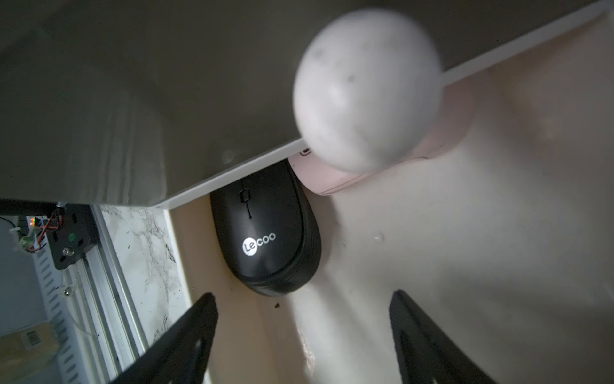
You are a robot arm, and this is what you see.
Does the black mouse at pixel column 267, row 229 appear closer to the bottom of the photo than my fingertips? no
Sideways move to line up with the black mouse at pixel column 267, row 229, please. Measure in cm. left by 2.2
